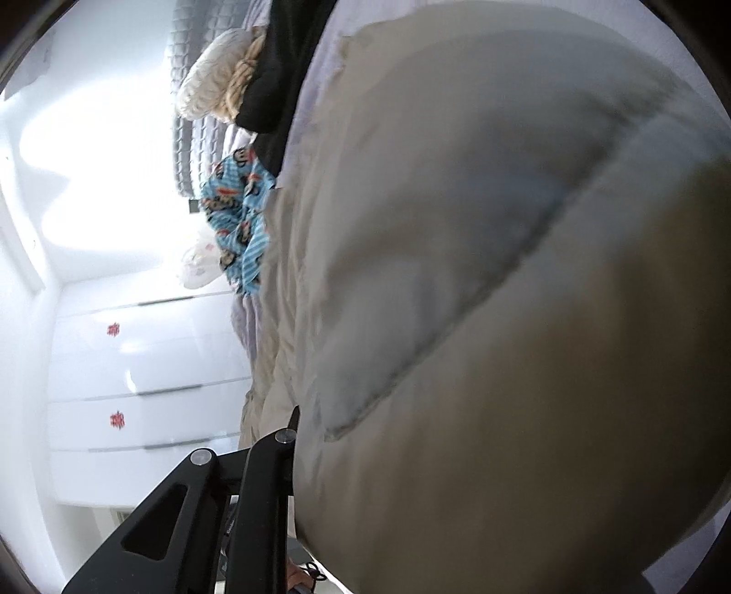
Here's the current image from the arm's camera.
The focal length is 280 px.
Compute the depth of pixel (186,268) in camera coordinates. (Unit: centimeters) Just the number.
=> 179.2
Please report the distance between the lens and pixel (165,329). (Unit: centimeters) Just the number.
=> 179.3
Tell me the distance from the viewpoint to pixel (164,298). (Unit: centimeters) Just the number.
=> 191.6
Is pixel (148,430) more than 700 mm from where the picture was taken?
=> yes
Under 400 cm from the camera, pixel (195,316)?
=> yes
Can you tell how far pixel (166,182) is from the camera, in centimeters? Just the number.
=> 147.7
